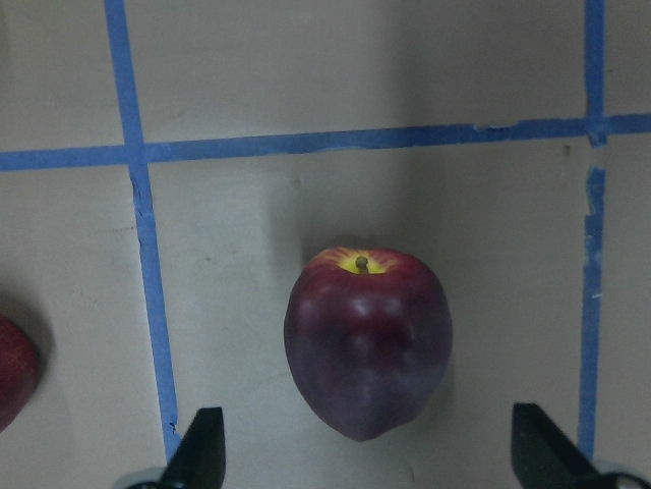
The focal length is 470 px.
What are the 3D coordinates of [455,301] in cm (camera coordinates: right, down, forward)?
(7.0, 3.0, 26.1)

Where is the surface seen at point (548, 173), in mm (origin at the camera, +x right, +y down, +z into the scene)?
(116, -38, 248)

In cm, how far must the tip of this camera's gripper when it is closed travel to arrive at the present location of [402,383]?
4.2

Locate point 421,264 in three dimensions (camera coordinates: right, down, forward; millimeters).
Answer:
(43, 8, 220)

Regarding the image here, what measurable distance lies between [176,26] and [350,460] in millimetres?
256

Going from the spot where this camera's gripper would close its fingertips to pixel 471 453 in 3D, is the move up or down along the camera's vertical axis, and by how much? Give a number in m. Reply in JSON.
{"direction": "down", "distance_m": 0.065}

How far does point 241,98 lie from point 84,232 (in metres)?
0.110

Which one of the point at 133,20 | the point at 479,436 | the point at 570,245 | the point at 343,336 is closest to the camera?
the point at 343,336

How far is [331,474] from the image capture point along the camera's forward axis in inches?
11.03

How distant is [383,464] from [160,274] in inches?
6.68

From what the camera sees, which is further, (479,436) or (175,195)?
(479,436)

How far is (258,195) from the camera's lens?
250mm

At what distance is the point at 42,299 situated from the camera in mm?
259

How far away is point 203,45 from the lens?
236mm

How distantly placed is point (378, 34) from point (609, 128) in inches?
5.08

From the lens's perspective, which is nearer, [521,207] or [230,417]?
[521,207]

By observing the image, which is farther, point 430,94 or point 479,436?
point 479,436

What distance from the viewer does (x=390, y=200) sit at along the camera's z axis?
250mm

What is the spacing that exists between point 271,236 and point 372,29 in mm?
117

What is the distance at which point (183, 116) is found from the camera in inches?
9.53

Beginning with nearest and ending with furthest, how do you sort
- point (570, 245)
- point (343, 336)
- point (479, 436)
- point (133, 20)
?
1. point (343, 336)
2. point (133, 20)
3. point (570, 245)
4. point (479, 436)

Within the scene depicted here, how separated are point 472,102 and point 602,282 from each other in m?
0.122

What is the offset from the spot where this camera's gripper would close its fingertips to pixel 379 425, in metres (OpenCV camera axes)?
(0.010, 0.021, 0.046)

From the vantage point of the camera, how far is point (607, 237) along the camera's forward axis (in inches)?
10.02

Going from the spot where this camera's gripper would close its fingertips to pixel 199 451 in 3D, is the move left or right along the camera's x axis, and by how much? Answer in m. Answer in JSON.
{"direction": "left", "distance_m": 0.045}

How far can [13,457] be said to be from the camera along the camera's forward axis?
27.7 cm

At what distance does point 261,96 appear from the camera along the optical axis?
0.789 feet
